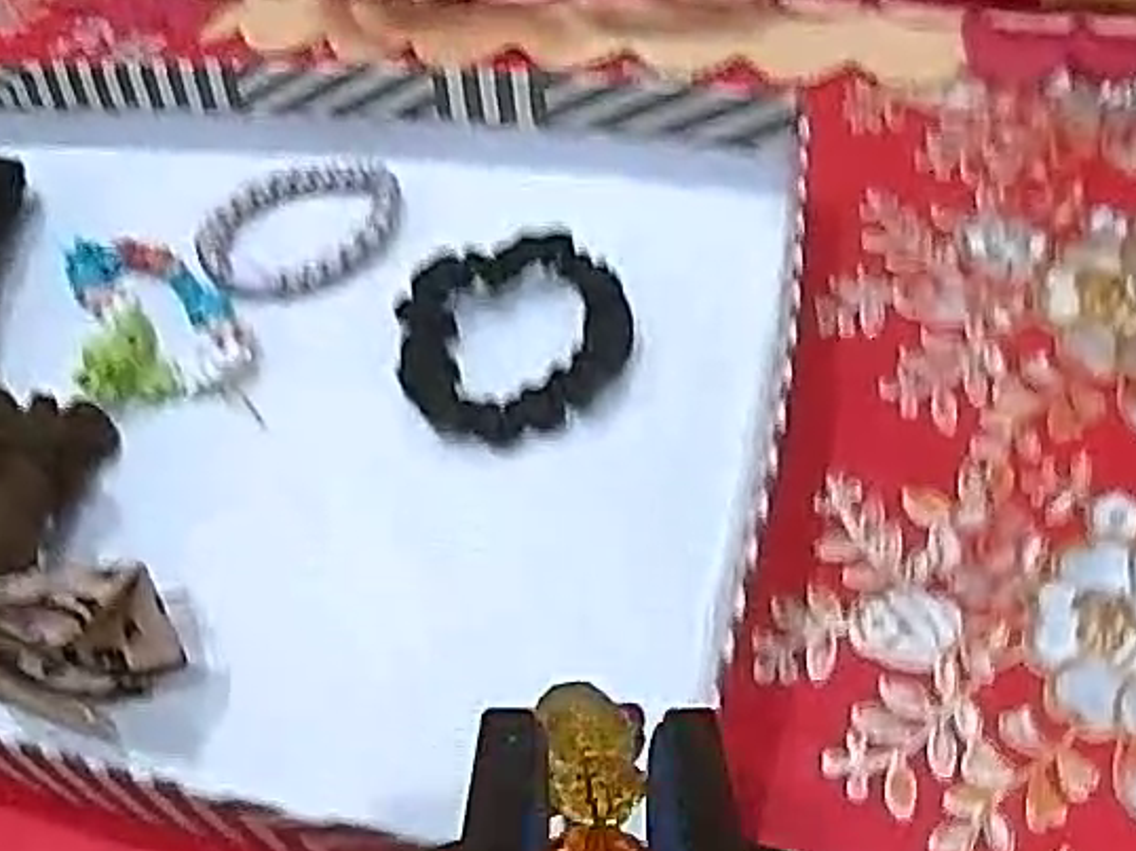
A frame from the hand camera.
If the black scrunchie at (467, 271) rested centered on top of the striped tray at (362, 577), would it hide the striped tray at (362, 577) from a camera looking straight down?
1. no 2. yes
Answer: 1
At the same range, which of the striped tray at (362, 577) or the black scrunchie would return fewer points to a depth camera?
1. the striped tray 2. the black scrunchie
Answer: 2
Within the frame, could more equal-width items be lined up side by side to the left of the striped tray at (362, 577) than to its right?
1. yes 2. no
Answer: 2
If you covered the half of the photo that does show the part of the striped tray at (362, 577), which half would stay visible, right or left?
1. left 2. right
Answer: 2
